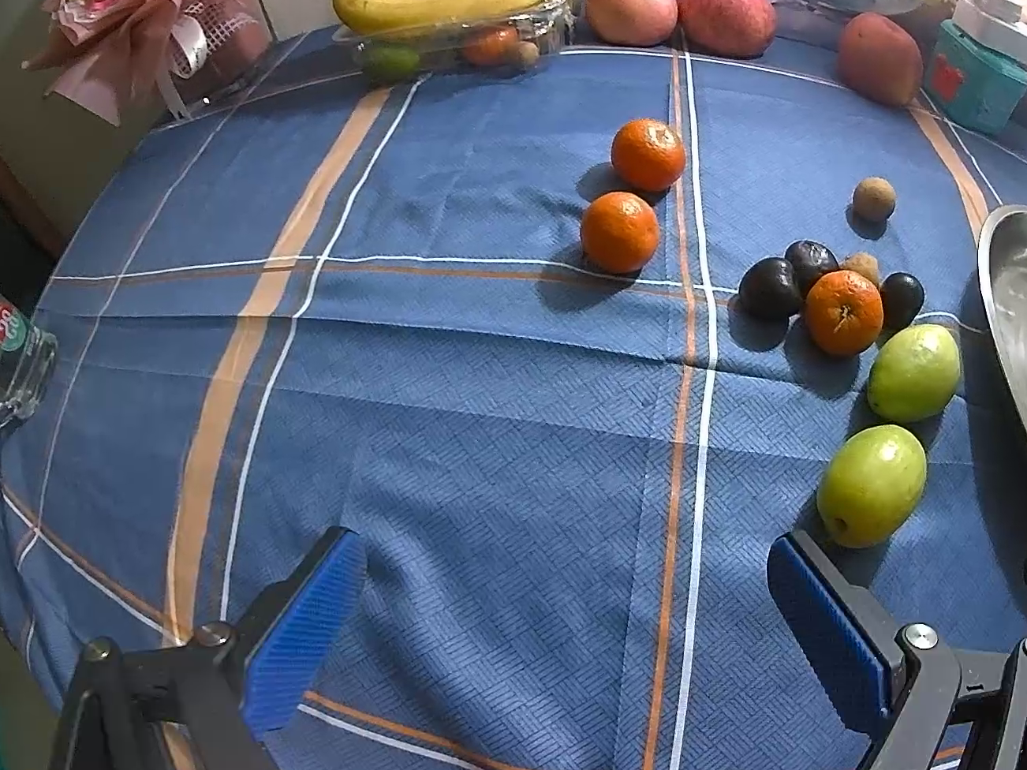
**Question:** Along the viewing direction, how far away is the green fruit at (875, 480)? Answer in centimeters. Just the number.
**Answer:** 13.9

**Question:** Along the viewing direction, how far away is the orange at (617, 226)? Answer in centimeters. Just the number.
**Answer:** 19.3

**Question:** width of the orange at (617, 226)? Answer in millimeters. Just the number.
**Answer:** 34

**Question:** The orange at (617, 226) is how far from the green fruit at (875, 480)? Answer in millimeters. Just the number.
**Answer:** 141

